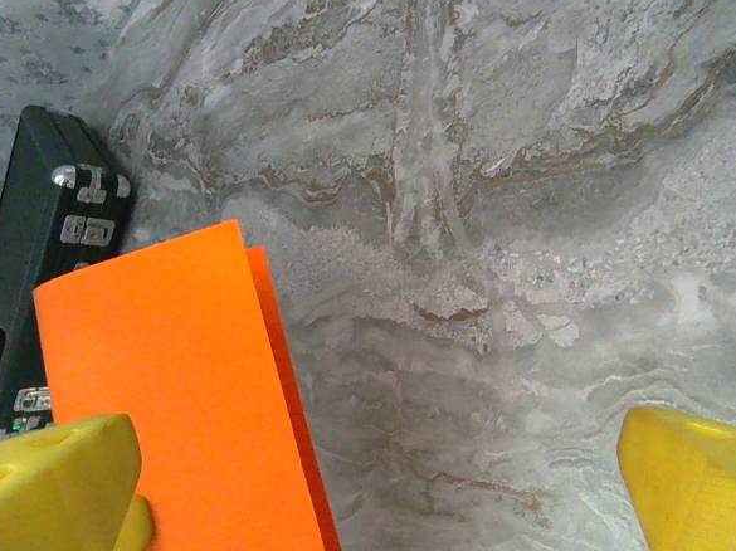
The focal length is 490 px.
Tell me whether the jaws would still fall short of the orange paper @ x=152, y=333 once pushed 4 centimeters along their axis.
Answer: yes
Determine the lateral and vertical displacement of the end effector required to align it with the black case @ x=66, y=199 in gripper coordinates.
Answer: 26.8 centimeters left, then 6.9 centimeters down
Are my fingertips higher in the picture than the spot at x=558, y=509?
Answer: yes
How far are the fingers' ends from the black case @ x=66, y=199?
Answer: 43.4 centimeters
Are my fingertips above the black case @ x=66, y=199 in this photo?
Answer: no
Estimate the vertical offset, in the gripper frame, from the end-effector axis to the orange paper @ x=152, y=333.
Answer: 2.9 centimeters down
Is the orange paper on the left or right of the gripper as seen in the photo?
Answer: left
